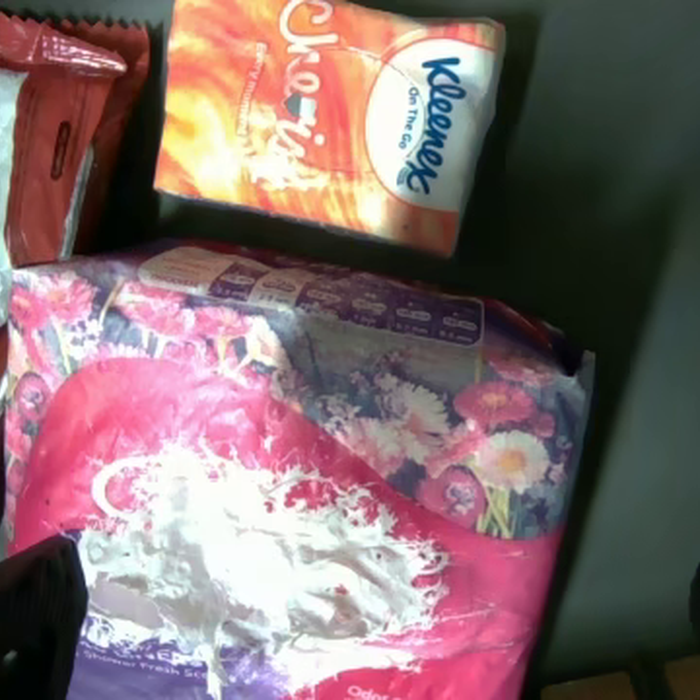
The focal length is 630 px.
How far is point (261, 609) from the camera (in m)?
0.140
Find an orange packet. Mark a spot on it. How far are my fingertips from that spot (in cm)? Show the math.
Where the fingertips would meet: at (380, 574), depth ~ 9.5 cm
Orange packet: at (331, 94), depth ~ 13.8 cm
Forward = object depth - fingertip depth = 13.8 - 9.5 = 4.3 cm
Right of the fingertips ~ -1.1 cm
Down from the fingertips ~ -9.0 cm
Distance = sqrt(forward**2 + right**2 + down**2) = sqrt(4.3**2 + (-1.1)**2 + (-9.0)**2) = 10.0 cm
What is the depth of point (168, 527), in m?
0.138
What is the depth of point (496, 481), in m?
0.129
